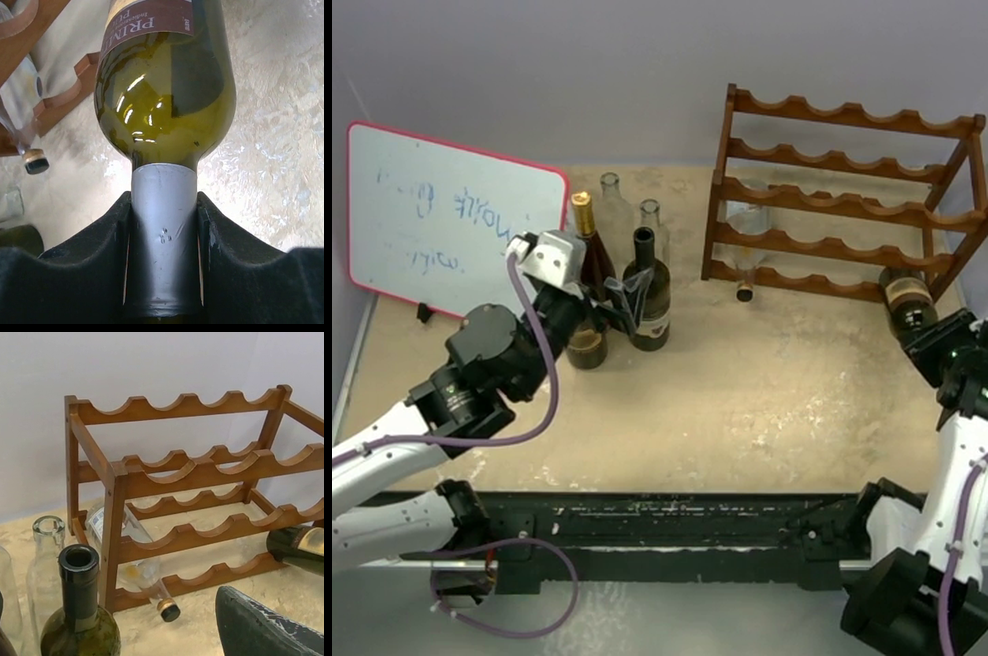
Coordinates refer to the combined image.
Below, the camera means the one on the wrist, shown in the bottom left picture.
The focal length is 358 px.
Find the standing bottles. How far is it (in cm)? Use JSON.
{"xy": [80, 652], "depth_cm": 30.3}
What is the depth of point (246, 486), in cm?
79.1
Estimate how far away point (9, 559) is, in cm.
40.6
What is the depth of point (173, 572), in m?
0.653
